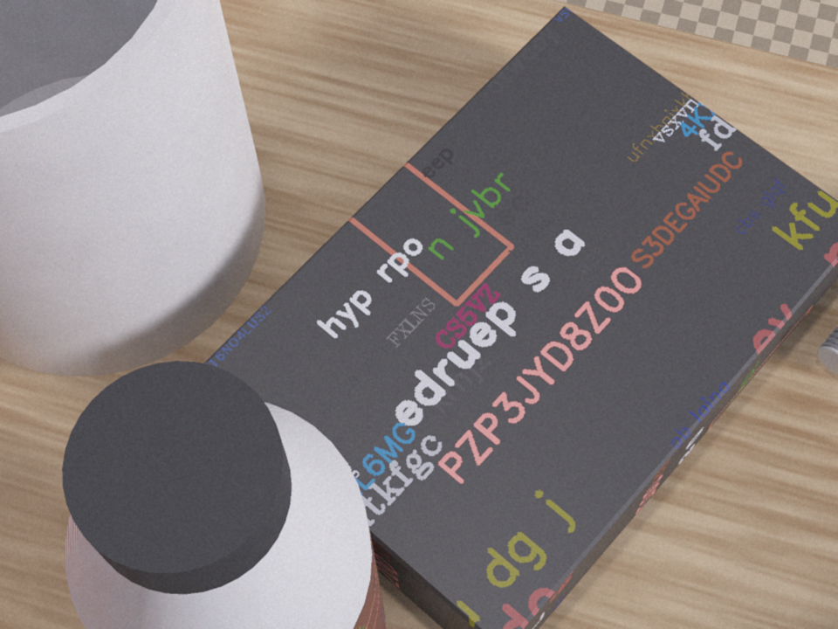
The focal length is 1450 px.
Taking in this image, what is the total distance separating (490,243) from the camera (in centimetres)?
32.5

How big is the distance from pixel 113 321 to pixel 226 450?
13.2 centimetres

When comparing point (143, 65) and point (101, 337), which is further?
point (101, 337)

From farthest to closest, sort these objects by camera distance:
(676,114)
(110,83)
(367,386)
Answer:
(676,114), (367,386), (110,83)

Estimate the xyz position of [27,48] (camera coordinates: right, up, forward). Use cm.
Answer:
(-9.7, 6.6, 35.9)

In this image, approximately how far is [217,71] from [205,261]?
52mm

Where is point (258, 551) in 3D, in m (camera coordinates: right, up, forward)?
(-0.022, -0.033, 0.201)

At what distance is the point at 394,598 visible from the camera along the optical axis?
1.067ft

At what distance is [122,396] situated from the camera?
20.1cm

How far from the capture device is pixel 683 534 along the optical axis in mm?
330

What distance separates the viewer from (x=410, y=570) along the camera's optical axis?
0.297m

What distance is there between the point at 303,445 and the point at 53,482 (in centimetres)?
12.9

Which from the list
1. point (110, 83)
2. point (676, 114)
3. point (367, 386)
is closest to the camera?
point (110, 83)

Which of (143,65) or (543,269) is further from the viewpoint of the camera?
(543,269)

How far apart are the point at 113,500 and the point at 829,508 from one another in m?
0.193

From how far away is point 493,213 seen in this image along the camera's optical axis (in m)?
0.328

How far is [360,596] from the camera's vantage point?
23.6cm

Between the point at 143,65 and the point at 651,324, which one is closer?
the point at 143,65

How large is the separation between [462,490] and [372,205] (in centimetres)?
7.0

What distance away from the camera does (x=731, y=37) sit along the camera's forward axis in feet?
4.385

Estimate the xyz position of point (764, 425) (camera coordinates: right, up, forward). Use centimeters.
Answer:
(8.1, -2.6, 34.0)

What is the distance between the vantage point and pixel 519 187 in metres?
0.330

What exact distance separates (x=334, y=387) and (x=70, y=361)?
0.069 metres
